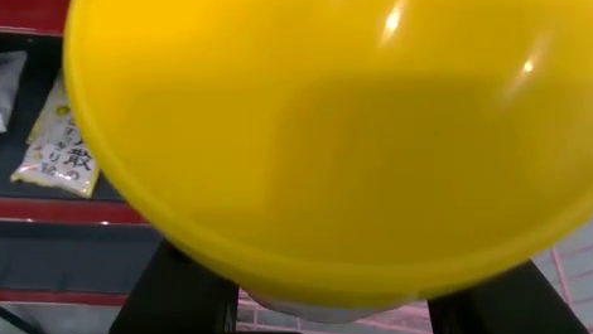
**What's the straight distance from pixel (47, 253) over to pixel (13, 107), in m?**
That's roughly 0.438 m.

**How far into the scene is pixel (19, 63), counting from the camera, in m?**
I'd say 0.767 m.

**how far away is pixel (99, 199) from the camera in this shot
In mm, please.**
677 mm, roughly.

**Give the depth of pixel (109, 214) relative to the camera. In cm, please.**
That's 69.4 cm.

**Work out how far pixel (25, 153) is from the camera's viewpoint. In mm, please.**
About 702 mm from the camera.

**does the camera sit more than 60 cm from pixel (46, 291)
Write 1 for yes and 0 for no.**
1

